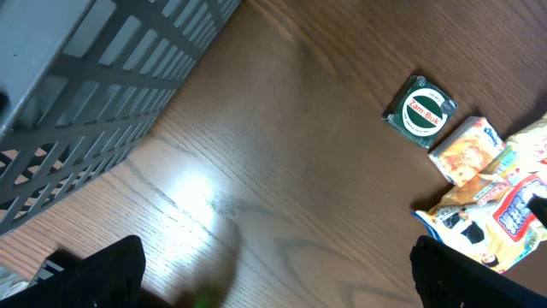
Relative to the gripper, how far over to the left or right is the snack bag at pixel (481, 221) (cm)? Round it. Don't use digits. right: twenty-four centimetres
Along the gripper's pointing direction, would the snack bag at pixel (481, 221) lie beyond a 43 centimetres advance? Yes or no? no
